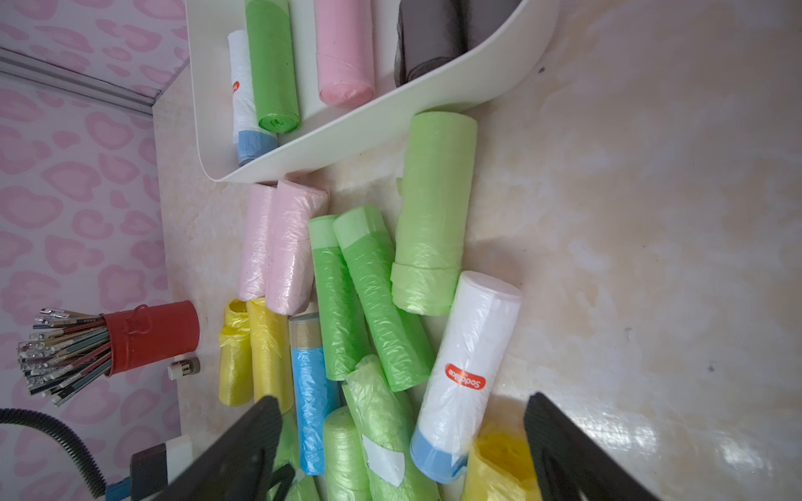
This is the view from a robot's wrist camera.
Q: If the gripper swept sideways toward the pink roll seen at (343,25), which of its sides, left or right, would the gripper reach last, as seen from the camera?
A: left
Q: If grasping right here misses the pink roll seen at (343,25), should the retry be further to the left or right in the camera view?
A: left
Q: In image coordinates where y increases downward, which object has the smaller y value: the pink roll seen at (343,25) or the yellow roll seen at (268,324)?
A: the pink roll
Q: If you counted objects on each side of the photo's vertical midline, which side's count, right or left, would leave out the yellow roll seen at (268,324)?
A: right
